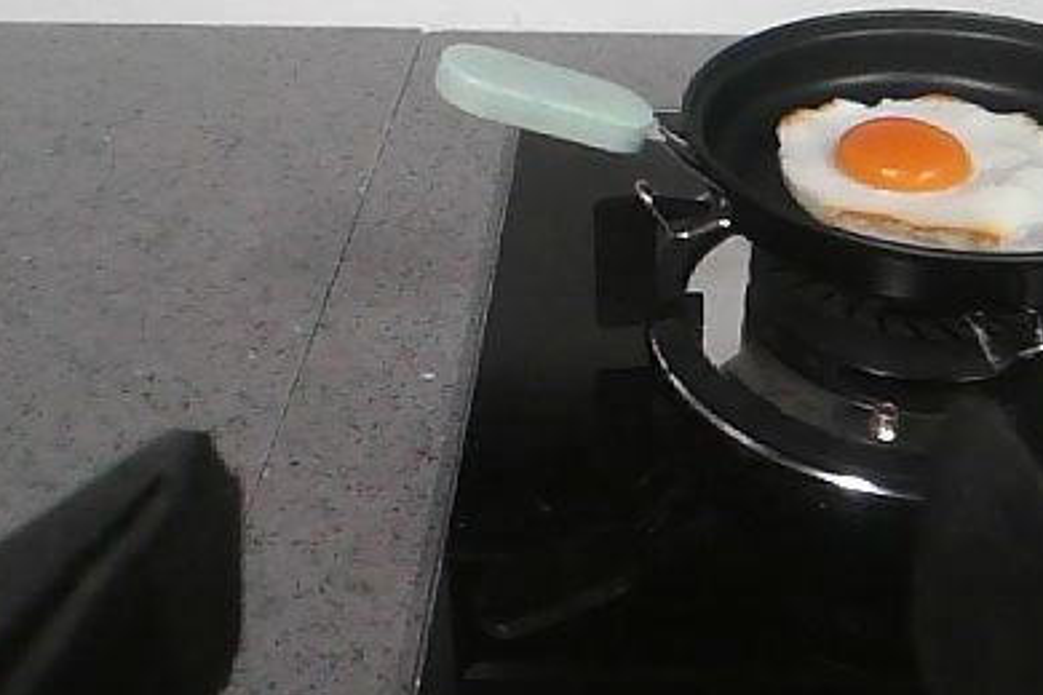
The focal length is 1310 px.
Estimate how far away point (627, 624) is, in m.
0.354
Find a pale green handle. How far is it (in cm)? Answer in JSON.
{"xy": [512, 89], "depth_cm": 36.6}
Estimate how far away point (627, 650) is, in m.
0.346
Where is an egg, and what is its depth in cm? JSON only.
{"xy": [940, 169], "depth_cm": 41.0}
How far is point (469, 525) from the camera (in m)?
0.386
